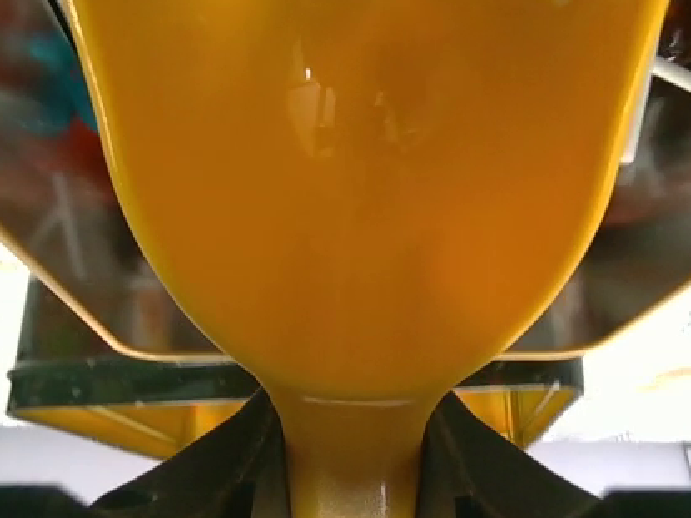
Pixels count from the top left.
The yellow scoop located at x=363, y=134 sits 9.2 centimeters from the camera.
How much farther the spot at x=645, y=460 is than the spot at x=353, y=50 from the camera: 59.8 centimeters.
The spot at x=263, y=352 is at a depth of 9.4 centimeters.
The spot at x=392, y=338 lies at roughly 9.5 centimeters from the camera.
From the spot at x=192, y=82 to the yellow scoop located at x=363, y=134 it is 2.4 centimeters.
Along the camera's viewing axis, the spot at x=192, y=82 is 8.2 centimeters out.
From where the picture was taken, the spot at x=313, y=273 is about 9.4 centimeters away.
